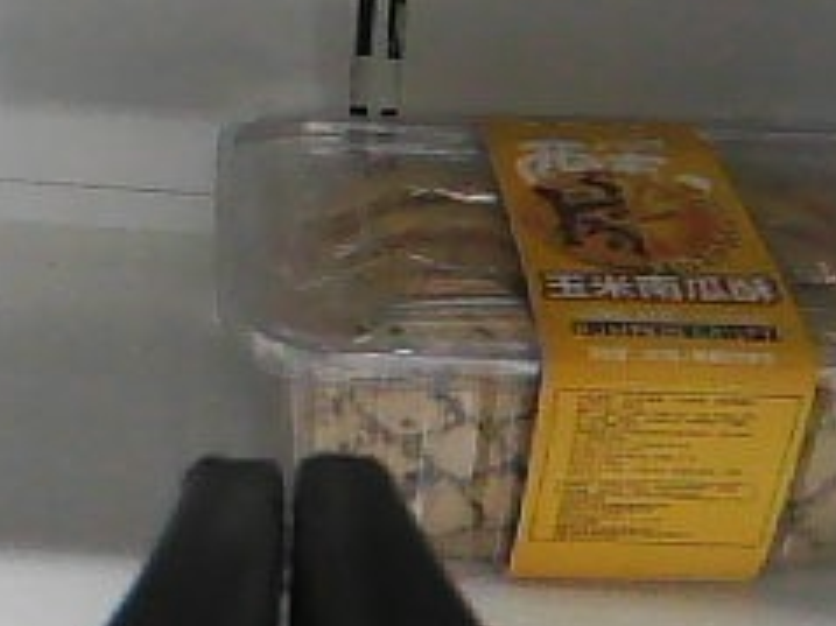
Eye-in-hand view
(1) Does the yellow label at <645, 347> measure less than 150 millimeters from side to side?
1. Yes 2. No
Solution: 1.
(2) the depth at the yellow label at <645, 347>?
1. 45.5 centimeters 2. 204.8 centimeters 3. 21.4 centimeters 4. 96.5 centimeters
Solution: 1.
